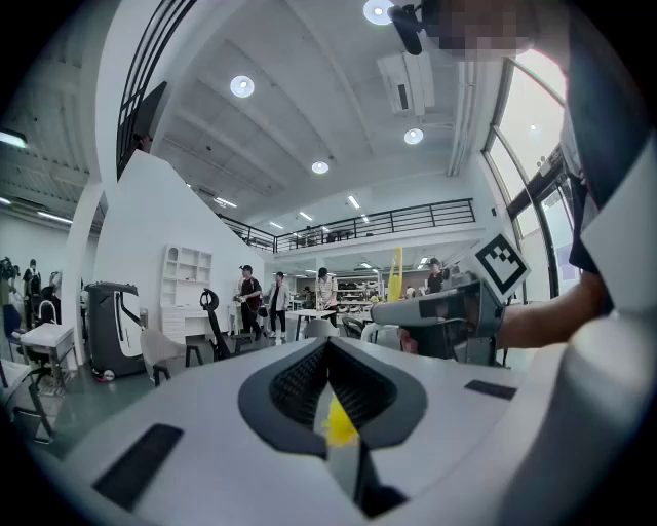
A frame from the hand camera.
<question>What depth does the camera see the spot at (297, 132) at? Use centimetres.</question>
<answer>406.0 cm.</answer>
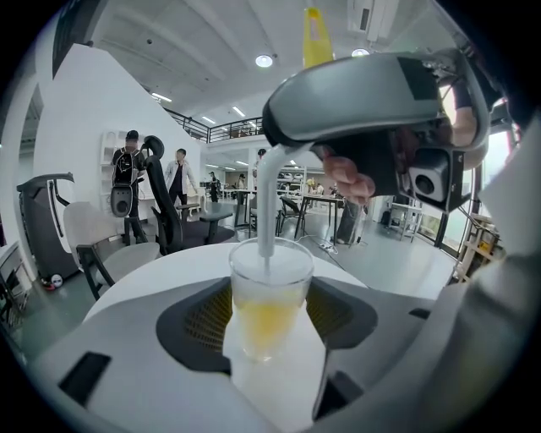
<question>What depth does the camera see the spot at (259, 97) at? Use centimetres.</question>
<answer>446.9 cm.</answer>
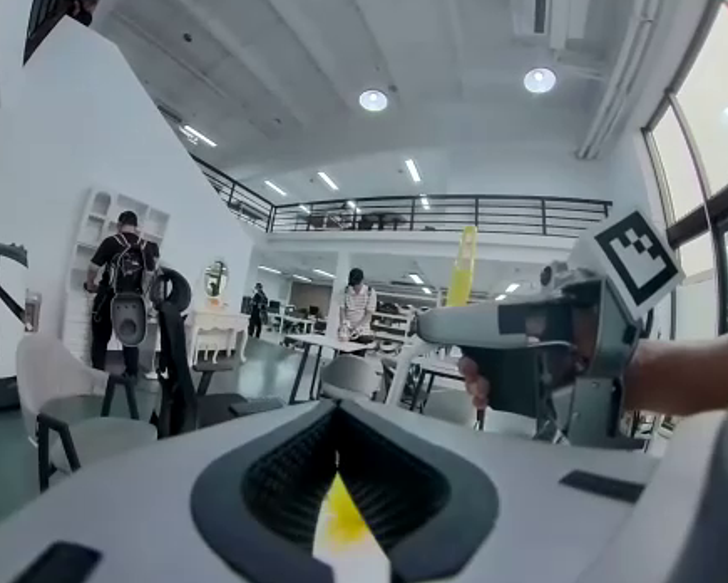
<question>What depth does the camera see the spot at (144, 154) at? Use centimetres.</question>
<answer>203.2 cm.</answer>
